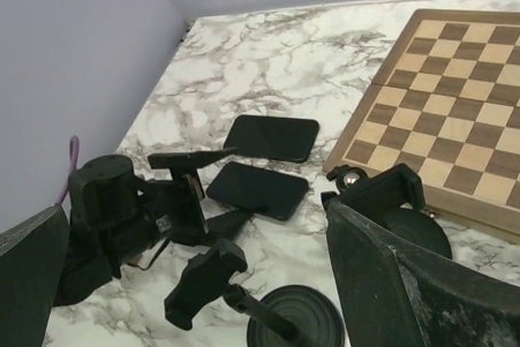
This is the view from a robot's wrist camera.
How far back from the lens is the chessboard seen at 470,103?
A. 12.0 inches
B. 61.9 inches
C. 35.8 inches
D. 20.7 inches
D.
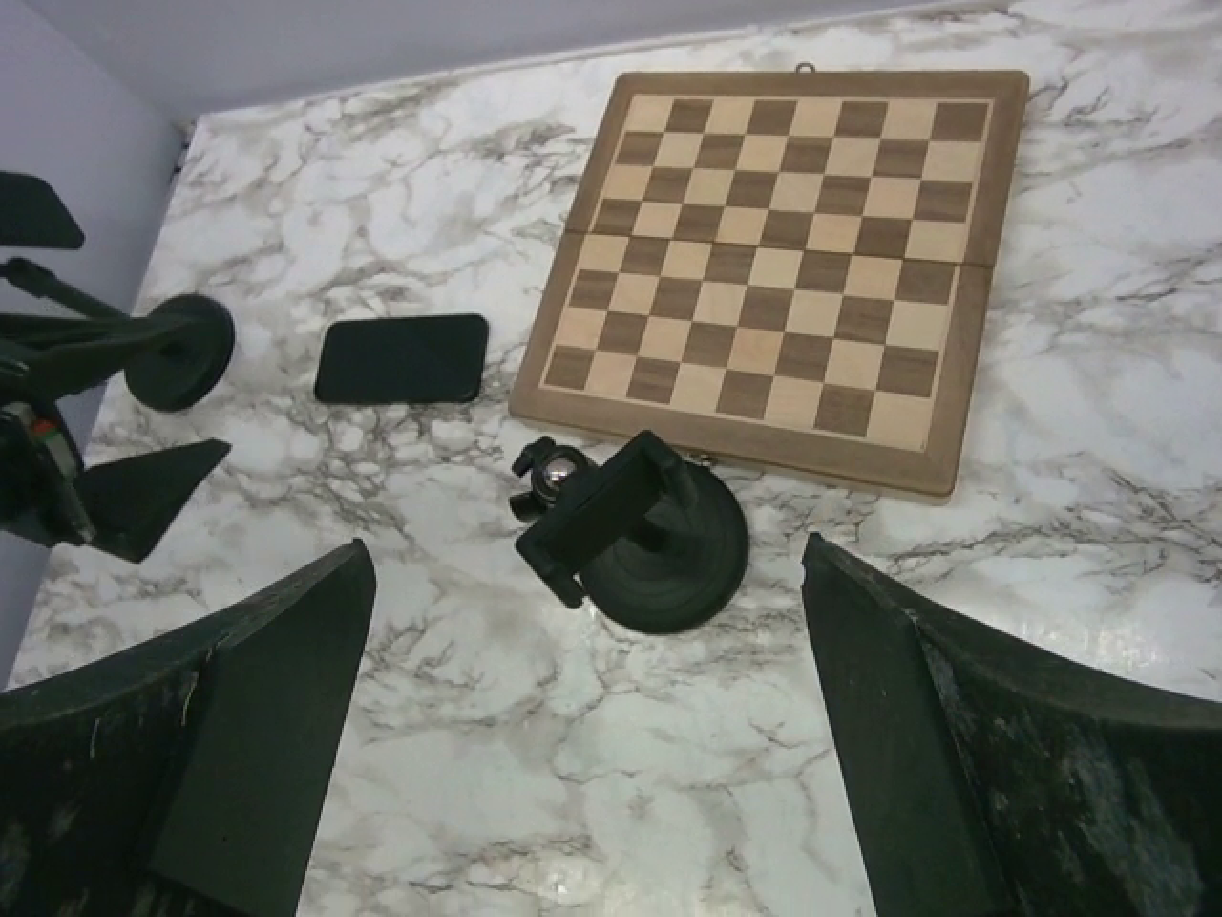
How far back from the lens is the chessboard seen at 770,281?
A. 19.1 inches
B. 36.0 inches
A.
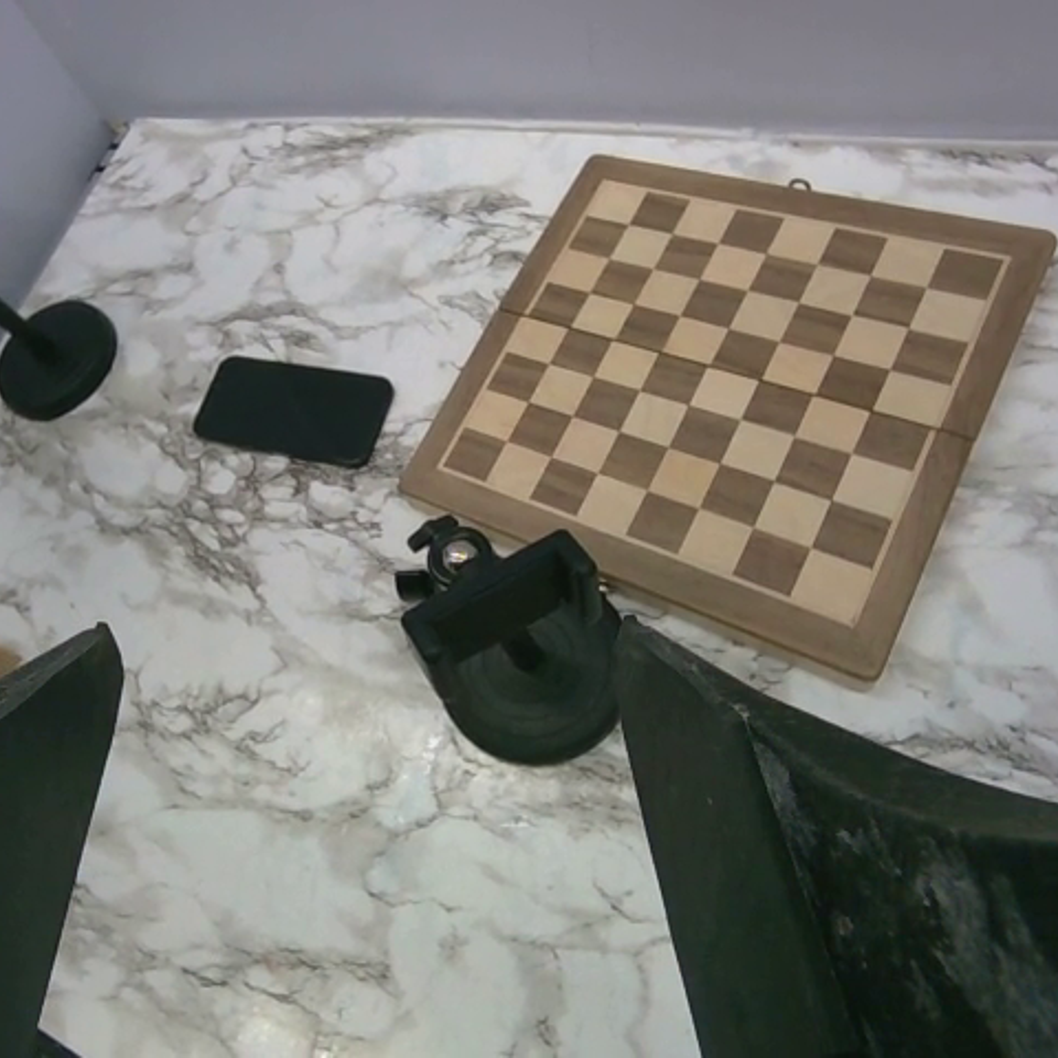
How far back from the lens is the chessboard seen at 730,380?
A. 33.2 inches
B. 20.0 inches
B.
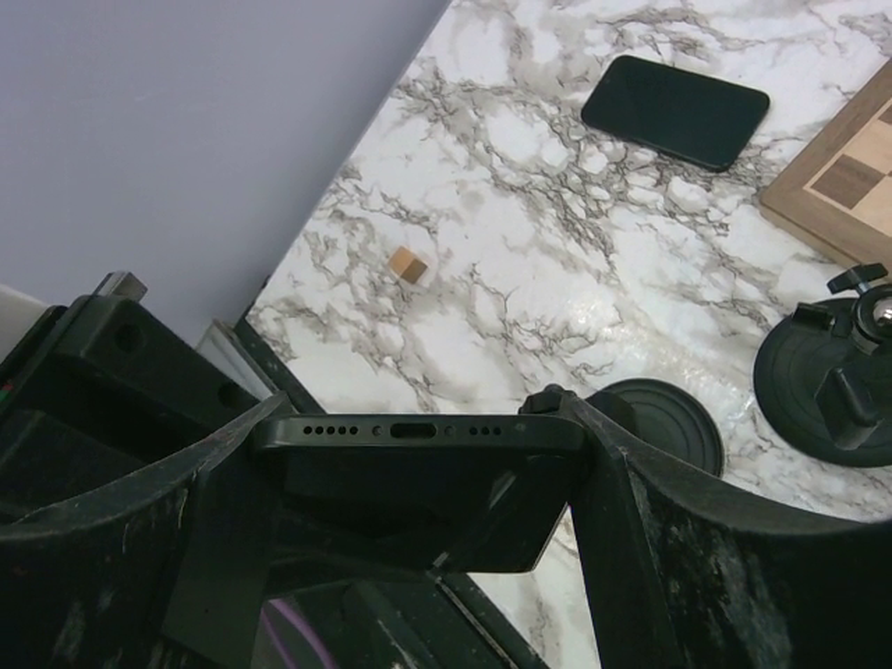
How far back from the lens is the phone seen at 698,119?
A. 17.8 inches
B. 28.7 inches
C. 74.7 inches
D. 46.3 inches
A.
